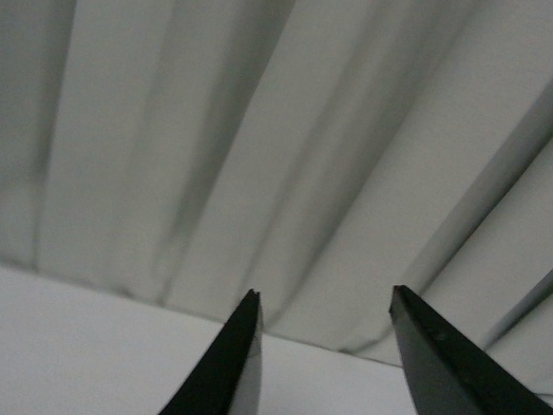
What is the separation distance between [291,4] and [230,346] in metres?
0.282

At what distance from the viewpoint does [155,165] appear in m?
0.372

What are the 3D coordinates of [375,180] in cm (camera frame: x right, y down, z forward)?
(8.6, -2.4, 36.8)

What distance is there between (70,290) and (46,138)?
178 mm

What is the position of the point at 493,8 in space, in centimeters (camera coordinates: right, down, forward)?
(14.9, -13.7, 28.6)

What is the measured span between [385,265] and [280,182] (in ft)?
0.449

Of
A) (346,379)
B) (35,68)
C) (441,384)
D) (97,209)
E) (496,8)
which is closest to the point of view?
(441,384)

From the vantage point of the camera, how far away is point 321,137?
351mm

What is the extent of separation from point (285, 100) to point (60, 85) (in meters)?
0.191

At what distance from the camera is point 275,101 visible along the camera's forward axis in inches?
12.75

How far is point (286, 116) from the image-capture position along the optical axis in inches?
13.03

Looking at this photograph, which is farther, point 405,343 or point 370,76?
point 370,76

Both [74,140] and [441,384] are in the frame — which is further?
[74,140]

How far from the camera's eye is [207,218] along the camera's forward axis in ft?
1.307

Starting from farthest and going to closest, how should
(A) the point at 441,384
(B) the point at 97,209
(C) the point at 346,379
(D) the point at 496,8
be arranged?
(C) the point at 346,379 > (B) the point at 97,209 > (D) the point at 496,8 > (A) the point at 441,384

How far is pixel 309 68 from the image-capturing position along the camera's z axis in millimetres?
307

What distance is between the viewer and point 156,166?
373 millimetres

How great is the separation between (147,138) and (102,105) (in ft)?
0.142

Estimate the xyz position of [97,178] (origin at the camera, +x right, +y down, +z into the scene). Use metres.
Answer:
(-0.163, -0.026, 0.380)

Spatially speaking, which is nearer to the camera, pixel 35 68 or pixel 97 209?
pixel 35 68

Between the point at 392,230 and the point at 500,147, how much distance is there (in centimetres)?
11.3

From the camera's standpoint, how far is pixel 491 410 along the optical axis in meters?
0.062

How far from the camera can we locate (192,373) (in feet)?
0.233
